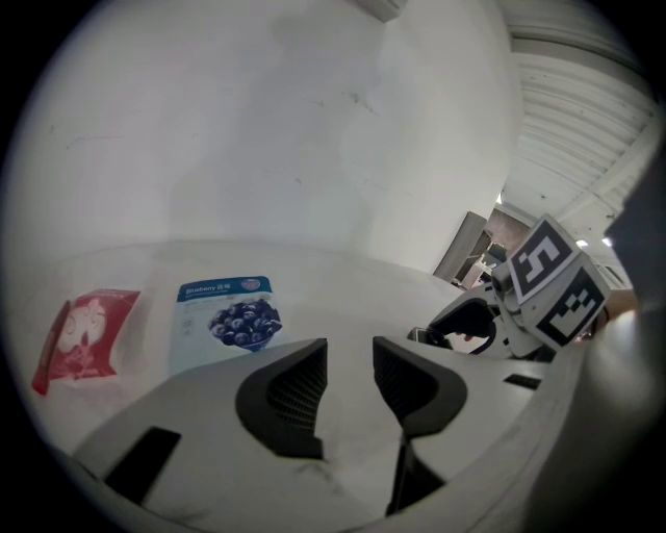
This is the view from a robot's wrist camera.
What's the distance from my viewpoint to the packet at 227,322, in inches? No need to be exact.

~5 inches

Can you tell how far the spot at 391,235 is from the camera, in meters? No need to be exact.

~0.49 meters

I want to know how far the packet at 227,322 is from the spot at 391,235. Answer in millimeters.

~478 millimeters

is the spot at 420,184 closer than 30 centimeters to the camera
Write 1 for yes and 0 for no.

0

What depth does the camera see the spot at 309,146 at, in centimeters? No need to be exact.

~24 centimeters

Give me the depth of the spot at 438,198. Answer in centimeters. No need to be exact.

~51 centimeters

